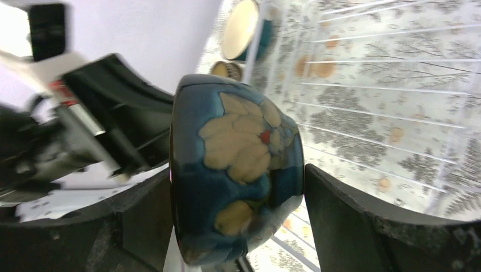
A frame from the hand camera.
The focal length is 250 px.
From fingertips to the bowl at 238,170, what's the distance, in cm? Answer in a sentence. Distance from the claw tips to the bowl at 238,170 is estimated at 4.4 cm.
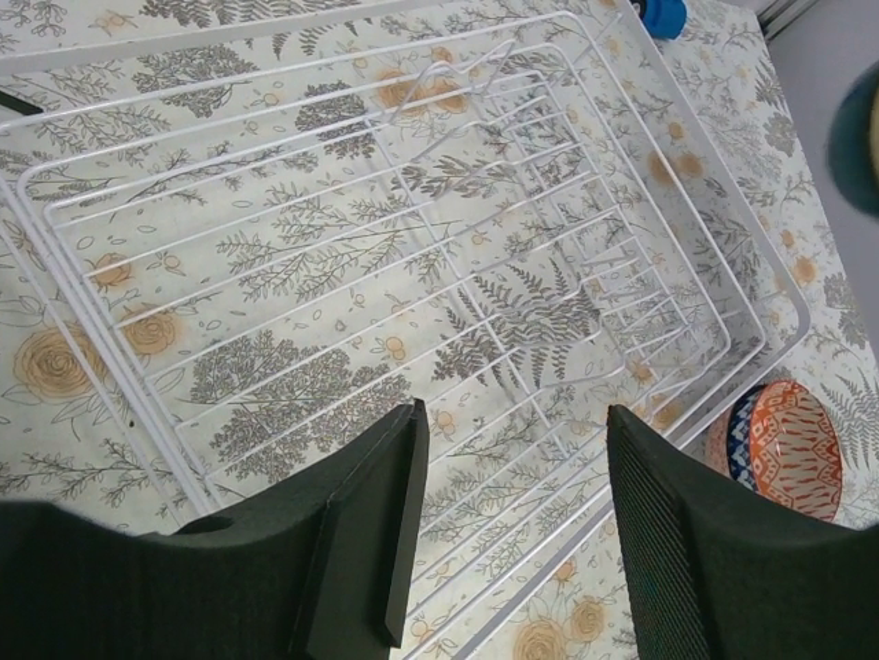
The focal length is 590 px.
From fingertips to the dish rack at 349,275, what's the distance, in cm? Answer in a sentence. Distance from the claw tips to the dish rack at 349,275 is estimated at 27.4 cm.
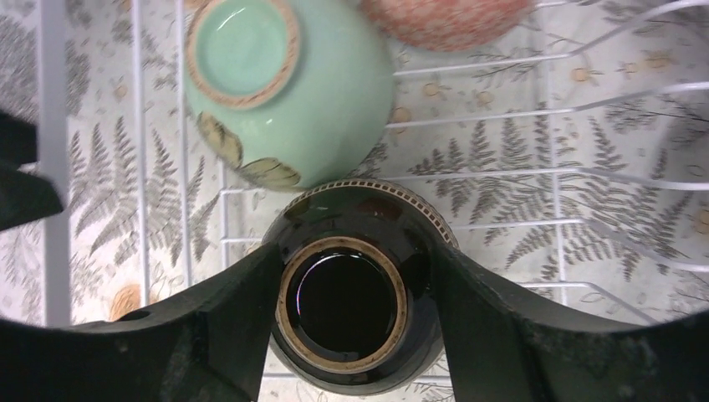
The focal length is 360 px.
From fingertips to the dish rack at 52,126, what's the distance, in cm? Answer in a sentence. Distance from the claw tips to the dish rack at 52,126 is estimated at 12.4 cm.
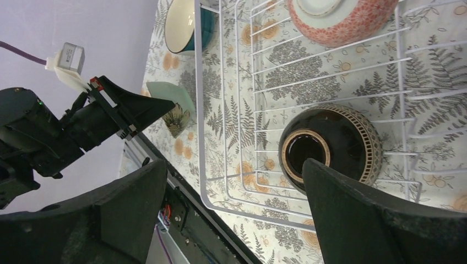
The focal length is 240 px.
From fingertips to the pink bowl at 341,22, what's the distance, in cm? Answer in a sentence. Distance from the claw tips to the pink bowl at 341,22 is estimated at 18.4 cm.
